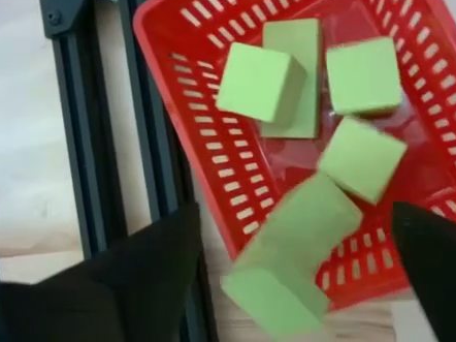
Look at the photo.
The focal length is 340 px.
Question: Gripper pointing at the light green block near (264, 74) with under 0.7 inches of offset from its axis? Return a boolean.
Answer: False

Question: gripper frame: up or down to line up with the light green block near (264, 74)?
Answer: You'd move up.

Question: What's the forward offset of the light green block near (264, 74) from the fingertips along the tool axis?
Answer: That'd be 5.0 centimetres.

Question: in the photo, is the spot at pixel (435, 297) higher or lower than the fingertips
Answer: In the photo, the spot at pixel (435, 297) appears lower than the fingertips.

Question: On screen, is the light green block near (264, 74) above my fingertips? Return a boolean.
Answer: True.

